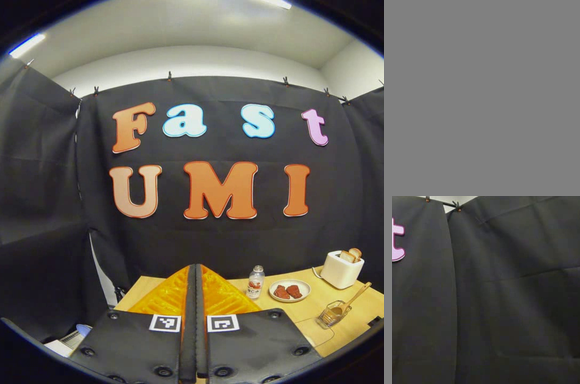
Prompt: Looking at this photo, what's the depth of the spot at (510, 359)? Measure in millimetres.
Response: 717 mm

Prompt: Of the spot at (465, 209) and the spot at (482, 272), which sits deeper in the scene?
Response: The spot at (465, 209)

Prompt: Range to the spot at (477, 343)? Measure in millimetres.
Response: 826 mm

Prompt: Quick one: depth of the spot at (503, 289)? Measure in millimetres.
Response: 831 mm

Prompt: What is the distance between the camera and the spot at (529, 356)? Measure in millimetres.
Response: 680 mm

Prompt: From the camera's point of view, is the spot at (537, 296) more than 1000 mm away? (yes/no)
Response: No

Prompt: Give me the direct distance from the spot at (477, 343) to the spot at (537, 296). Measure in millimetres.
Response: 343 mm

